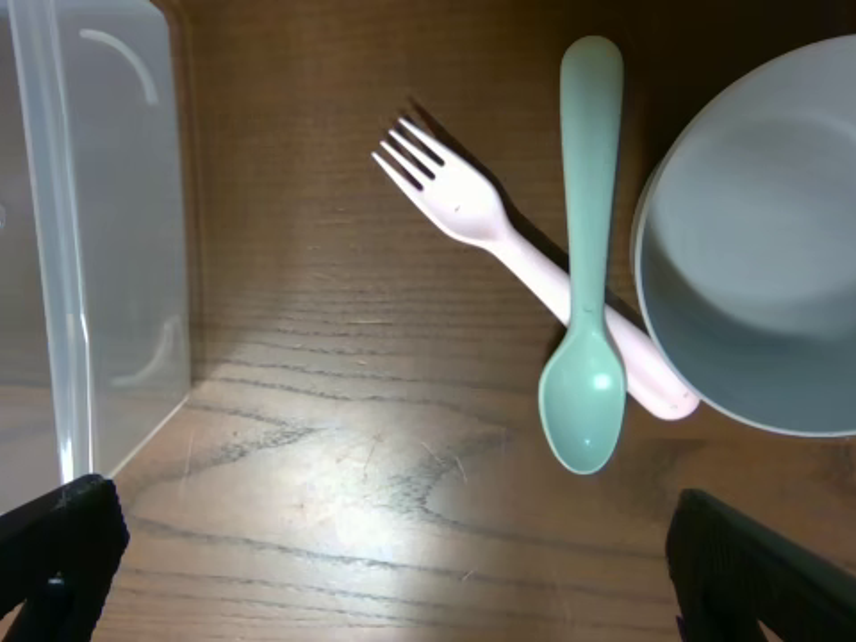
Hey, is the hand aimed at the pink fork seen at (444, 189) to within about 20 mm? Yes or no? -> No.
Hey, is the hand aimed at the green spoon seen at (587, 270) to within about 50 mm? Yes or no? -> No.
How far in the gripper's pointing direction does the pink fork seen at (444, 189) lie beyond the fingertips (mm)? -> 152
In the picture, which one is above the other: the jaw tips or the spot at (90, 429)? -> The spot at (90, 429).
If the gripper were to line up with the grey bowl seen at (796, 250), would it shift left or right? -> right
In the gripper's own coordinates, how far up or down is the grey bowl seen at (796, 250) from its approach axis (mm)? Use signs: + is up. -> 5
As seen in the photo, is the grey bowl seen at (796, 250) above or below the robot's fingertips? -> Above.
